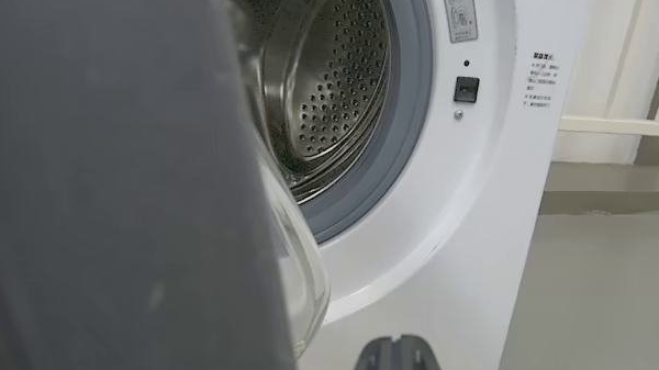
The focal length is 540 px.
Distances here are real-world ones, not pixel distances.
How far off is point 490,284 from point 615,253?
80.8cm

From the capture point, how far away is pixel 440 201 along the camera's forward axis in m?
0.511

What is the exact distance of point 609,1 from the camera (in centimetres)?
130.4

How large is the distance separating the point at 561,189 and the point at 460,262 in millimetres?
991

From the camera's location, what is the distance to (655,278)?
1064 mm

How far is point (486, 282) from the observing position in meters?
0.541

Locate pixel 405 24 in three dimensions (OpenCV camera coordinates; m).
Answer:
(0.062, -0.126, 0.443)

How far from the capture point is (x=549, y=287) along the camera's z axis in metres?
1.030

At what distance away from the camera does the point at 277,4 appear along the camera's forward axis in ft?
2.262

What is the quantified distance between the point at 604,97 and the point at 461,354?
1.116 metres

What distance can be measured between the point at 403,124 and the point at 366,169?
0.173 feet

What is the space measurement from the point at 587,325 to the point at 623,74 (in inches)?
30.65

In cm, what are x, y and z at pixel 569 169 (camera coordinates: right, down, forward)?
(70.3, -4.7, 152.4)

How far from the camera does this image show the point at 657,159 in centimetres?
157.0

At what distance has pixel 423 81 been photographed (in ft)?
1.525

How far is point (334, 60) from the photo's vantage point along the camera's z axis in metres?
0.728

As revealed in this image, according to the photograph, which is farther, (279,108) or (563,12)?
(279,108)

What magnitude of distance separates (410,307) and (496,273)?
0.322 feet

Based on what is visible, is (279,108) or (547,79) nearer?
(547,79)

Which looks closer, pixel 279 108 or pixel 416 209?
pixel 416 209

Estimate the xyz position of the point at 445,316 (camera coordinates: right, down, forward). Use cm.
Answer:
(12.1, 14.0, 54.9)
